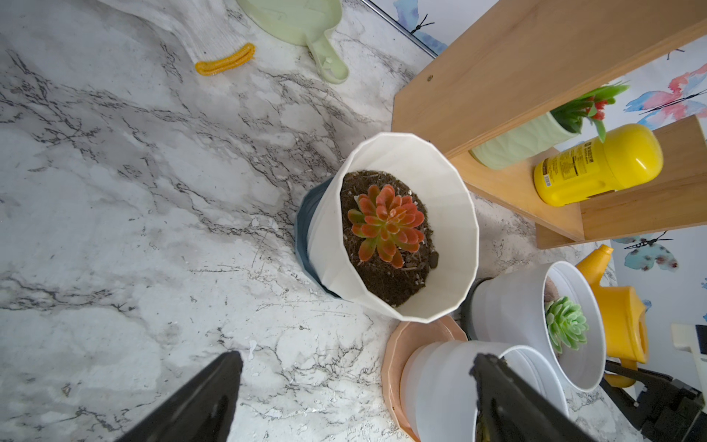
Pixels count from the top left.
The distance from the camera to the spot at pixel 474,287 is 37.6 cm.
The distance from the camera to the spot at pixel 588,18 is 18.6 cm.
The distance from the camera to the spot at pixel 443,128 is 28.3 cm.
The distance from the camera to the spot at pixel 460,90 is 27.7 cm.
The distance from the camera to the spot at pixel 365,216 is 19.9 cm.
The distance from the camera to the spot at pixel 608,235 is 40.9 cm.
